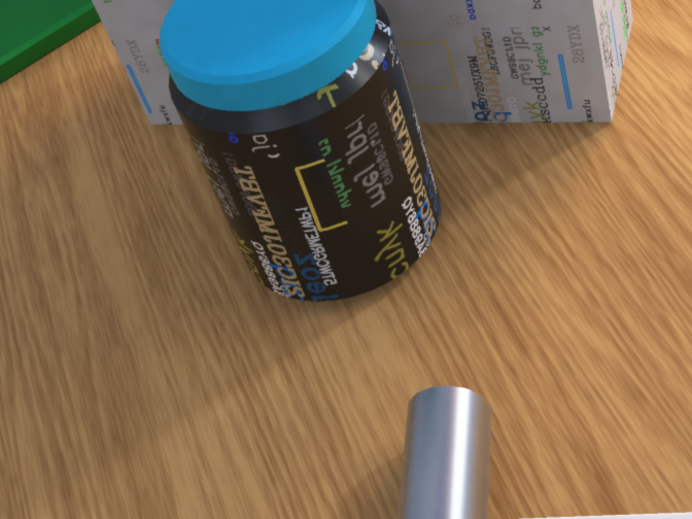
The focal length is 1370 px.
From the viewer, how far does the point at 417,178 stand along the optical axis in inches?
18.93

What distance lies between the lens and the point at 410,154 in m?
0.473

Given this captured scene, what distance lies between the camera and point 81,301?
1.753ft

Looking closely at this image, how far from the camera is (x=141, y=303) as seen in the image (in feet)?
1.723

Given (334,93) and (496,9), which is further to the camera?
(496,9)

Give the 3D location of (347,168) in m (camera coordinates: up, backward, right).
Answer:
(0.030, -0.451, 0.001)

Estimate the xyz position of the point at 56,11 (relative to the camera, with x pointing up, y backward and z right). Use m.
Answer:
(0.119, -0.656, -0.139)

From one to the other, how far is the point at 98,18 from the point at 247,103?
255mm

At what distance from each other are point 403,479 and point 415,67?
7.14 inches

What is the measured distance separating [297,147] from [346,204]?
0.032m

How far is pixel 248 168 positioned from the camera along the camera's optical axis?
448 mm

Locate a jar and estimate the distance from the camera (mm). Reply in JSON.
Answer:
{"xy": [305, 138], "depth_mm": 437}

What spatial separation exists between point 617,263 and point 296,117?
0.128m

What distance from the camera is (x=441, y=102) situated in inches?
21.30

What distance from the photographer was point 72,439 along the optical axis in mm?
488

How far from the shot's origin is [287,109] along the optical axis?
0.432 metres

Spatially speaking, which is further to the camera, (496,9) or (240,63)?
(496,9)

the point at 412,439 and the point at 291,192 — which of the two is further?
the point at 291,192
